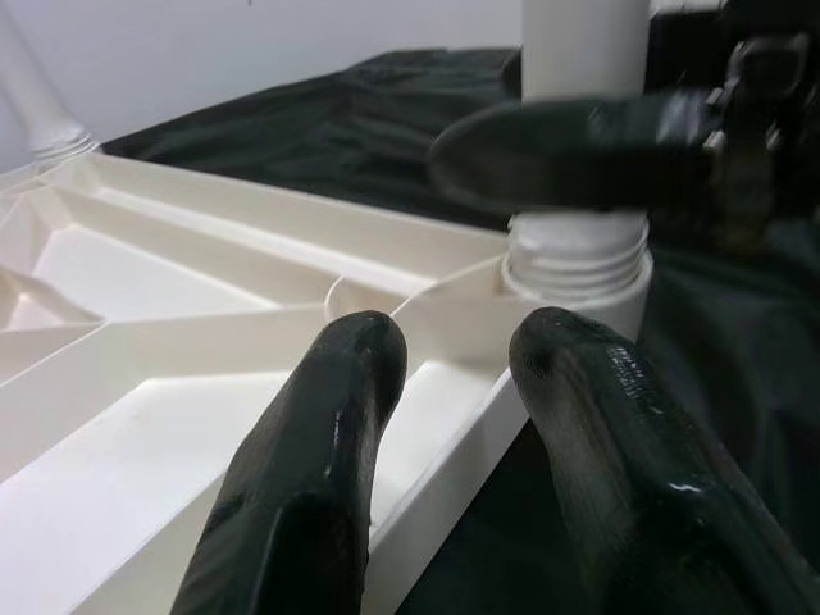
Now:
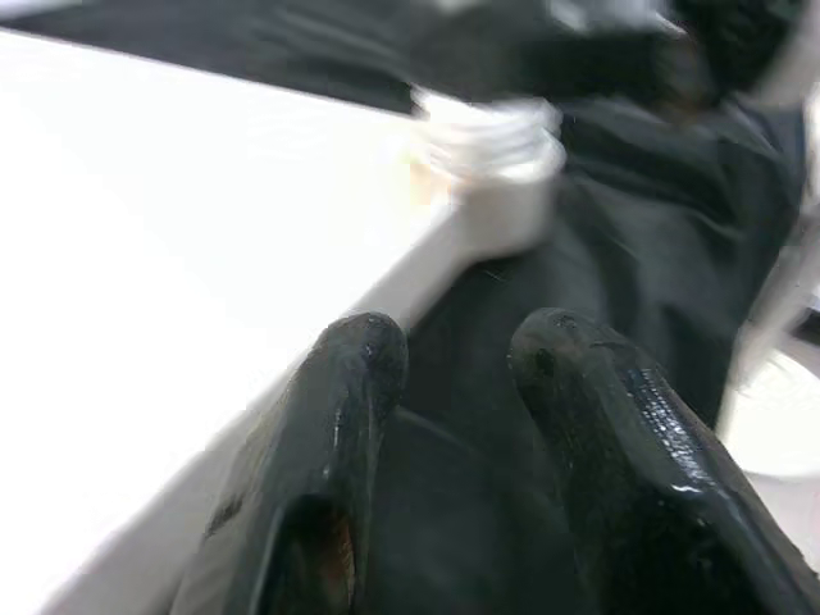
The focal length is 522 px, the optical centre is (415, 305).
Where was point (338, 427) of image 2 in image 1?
on the gripper
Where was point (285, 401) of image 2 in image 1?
on the gripper
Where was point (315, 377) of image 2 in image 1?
on the gripper
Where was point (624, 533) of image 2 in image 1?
on the gripper
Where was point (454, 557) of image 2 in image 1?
out of view
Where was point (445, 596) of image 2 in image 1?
out of view
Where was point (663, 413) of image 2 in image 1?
on the gripper
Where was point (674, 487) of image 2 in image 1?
on the gripper
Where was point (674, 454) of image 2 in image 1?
on the gripper
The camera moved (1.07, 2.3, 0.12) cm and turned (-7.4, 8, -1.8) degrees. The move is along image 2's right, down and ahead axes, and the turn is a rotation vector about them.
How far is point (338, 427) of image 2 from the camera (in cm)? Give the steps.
In image 1: it moves with the camera, so can't triangulate
Estimated depth ≈ 6.2 cm
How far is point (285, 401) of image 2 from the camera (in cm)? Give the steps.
In image 1: it moves with the camera, so can't triangulate
Estimated depth ≈ 7.0 cm
